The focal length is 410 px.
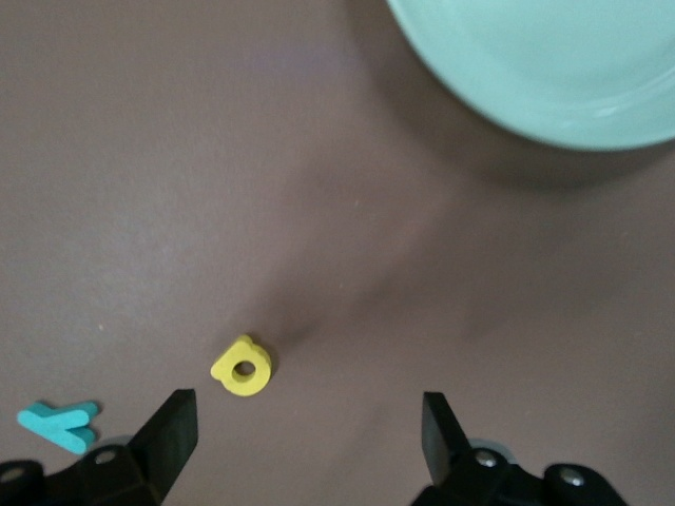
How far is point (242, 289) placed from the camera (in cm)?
19.7

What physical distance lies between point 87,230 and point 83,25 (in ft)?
0.29

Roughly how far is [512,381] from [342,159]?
142mm

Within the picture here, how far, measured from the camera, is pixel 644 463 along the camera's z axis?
22.0 centimetres

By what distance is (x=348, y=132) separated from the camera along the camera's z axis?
0.19 metres

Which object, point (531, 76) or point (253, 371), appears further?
point (253, 371)

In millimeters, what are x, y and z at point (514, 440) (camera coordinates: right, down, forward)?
(92, 99, 215)

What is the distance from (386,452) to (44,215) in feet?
0.67

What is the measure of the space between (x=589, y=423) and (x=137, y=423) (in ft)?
0.77

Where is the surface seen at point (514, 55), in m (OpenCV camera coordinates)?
(0.076, -0.087, 0.176)

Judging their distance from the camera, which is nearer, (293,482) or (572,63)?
(572,63)

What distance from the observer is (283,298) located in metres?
0.20

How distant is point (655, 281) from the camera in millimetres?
203

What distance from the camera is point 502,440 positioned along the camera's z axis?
215 millimetres

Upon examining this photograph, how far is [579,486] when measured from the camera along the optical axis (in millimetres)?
93

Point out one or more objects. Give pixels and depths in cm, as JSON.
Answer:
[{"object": "yellow letter", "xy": [243, 366], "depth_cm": 20.2}]

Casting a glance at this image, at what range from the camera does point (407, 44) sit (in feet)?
0.59
